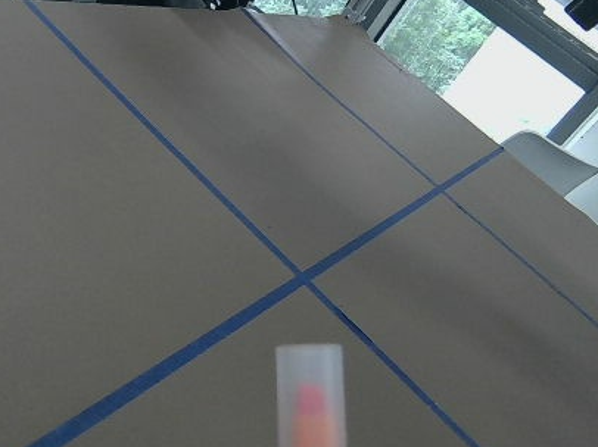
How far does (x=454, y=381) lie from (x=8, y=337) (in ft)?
1.232

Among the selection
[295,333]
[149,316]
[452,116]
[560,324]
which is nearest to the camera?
[149,316]

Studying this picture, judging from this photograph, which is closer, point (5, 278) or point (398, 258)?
point (5, 278)

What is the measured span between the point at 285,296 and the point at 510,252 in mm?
449

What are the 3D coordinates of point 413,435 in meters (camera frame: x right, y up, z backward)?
(0.083, -0.155, -0.514)

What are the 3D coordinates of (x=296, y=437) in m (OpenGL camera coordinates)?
(-0.001, -0.052, -0.169)

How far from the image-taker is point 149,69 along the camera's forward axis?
0.704 metres

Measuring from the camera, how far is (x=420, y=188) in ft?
2.913

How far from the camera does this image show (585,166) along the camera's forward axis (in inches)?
75.78

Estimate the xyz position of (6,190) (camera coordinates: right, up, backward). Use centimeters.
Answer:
(-19.9, 2.2, -45.6)

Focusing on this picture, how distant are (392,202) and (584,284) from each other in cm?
33.9

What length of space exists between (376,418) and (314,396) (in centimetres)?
35.0

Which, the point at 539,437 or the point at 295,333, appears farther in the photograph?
the point at 539,437

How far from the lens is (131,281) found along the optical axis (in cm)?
46.2

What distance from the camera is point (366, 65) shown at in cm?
116.9

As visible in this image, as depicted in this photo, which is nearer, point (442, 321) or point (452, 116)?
point (442, 321)

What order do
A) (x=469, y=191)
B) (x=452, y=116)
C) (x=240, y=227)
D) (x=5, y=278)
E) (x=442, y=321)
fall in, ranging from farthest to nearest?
(x=452, y=116), (x=469, y=191), (x=442, y=321), (x=240, y=227), (x=5, y=278)

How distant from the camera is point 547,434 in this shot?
0.620m

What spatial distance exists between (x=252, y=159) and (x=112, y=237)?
23.4 centimetres

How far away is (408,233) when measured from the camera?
2.515ft

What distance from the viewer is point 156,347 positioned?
1.416 feet

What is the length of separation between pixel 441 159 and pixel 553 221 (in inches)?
8.74

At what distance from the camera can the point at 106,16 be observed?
0.742 m
